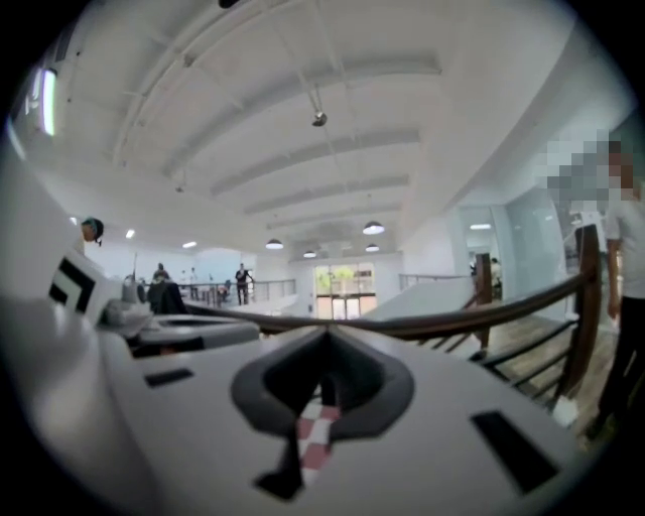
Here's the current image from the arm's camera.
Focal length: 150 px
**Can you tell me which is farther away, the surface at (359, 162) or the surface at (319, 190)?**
surface at (319, 190)

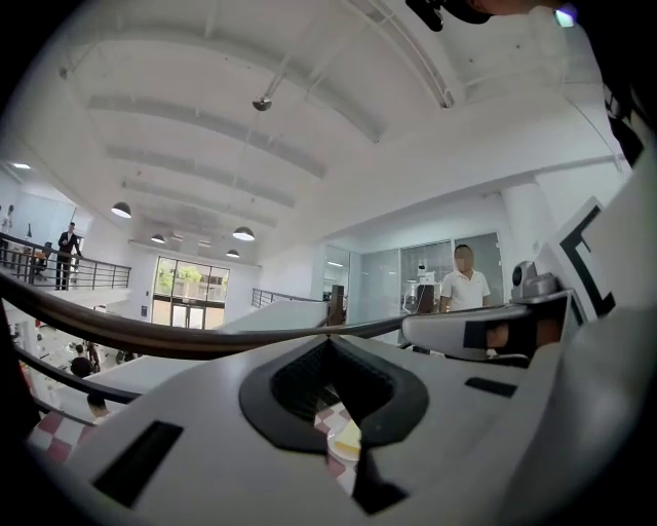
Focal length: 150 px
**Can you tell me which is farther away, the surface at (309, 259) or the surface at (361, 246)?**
surface at (361, 246)

